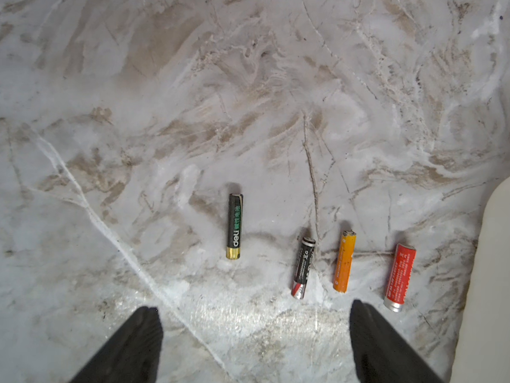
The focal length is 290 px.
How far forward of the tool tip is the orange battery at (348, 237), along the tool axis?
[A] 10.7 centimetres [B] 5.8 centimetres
[A] 10.7 centimetres
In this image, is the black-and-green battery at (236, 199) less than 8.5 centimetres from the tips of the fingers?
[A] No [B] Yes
[A] No
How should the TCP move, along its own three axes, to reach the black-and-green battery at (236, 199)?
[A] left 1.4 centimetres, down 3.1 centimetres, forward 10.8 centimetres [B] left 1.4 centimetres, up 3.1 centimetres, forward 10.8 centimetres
[A] left 1.4 centimetres, down 3.1 centimetres, forward 10.8 centimetres
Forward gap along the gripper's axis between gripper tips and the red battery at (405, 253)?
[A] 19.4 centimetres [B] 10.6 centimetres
[B] 10.6 centimetres
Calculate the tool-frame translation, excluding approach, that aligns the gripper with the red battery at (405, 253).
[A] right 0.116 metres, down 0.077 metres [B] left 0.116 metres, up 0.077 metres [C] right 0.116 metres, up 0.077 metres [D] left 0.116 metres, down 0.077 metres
[A] right 0.116 metres, down 0.077 metres
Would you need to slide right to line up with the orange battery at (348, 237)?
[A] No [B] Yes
[B] Yes
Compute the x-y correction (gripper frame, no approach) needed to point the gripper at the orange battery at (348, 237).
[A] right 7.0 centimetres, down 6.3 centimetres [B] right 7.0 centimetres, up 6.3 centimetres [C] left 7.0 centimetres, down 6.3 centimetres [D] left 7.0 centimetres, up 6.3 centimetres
[A] right 7.0 centimetres, down 6.3 centimetres
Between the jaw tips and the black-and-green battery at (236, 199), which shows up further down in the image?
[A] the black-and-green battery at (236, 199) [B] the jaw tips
[B] the jaw tips
